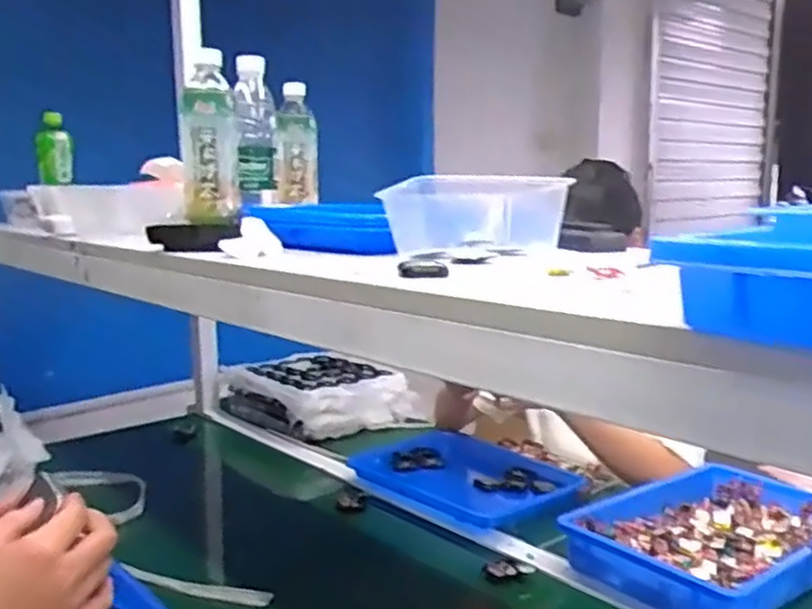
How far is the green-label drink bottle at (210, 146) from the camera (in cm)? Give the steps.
Edges: (206, 47), (214, 222)
Actual size ≈ 20.4 cm
Size in pixels = √((214 - 206)² + (222 - 47)²) = 175 px
Focal length ≈ 760 px
Depth = focal length · actual size / size in pixels = 760 · 20.4 / 175 = 88.6 cm
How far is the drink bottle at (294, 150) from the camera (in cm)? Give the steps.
Edges: (296, 81), (296, 204)
Actual size ≈ 17.3 cm
Size in pixels = 204 - 81 = 123 px
Depth = focal length · actual size / size in pixels = 760 · 17.3 / 123 = 106.9 cm
